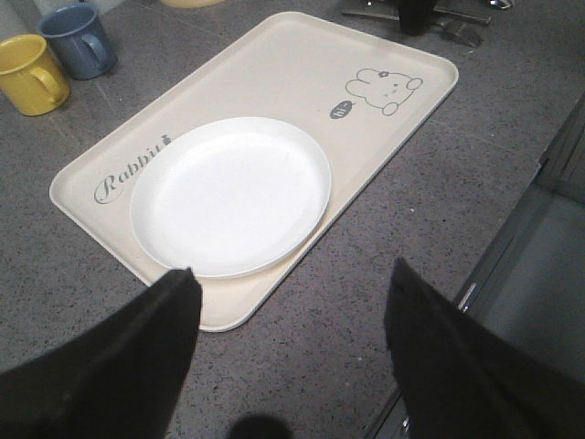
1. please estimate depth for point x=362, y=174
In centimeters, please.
41.7 centimeters
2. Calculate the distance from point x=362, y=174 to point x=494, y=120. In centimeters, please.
14.2 centimeters
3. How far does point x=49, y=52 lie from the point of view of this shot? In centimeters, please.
52.7 centimeters
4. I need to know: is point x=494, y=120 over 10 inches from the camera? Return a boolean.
true
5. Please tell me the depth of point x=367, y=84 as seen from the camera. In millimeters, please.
495 millimeters
